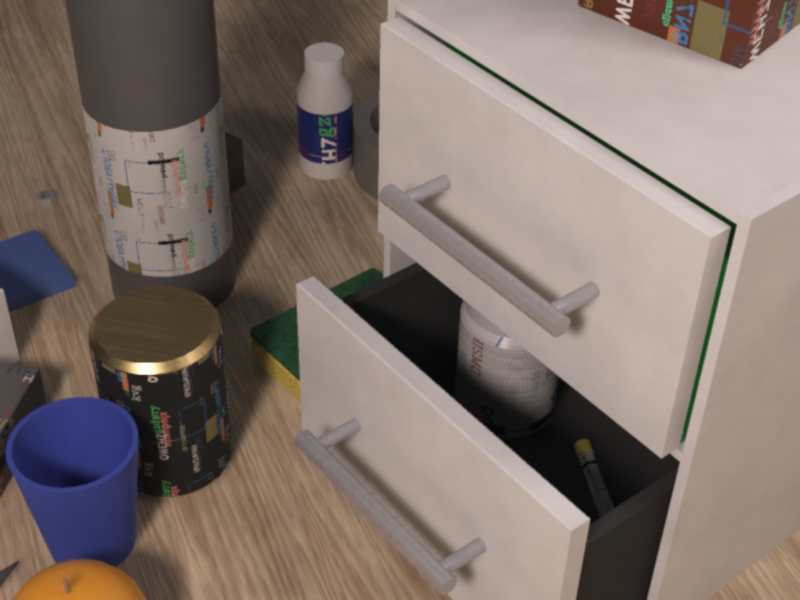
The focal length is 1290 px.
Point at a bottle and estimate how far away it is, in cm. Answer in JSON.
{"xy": [325, 113], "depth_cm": 98.2}
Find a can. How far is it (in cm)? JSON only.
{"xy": [166, 384], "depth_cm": 70.5}
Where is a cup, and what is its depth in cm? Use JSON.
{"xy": [75, 459], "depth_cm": 73.5}
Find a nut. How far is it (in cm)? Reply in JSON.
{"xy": [45, 198], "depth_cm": 98.3}
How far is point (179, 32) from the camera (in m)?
0.755
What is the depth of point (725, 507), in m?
0.663
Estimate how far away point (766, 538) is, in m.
0.731
